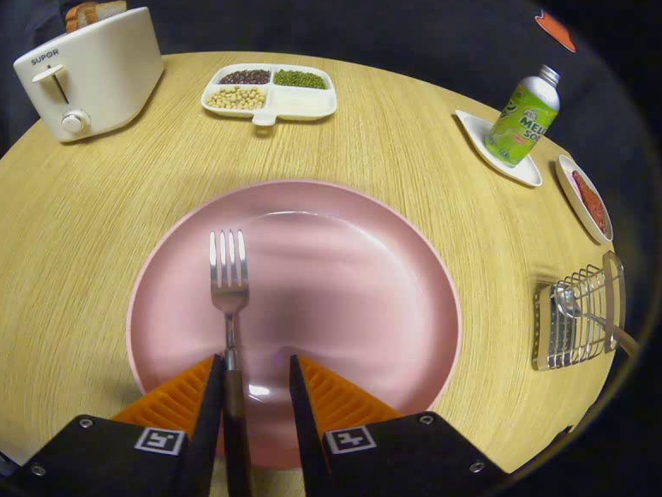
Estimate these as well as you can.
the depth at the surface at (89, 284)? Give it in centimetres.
About 14.8 cm.
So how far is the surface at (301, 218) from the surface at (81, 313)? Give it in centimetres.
About 18.5 cm.
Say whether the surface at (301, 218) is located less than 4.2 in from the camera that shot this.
No.
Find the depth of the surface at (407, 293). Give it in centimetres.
About 19.1 cm.
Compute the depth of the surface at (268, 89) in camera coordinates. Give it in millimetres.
About 279 mm.
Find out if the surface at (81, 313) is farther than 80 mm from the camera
Yes.
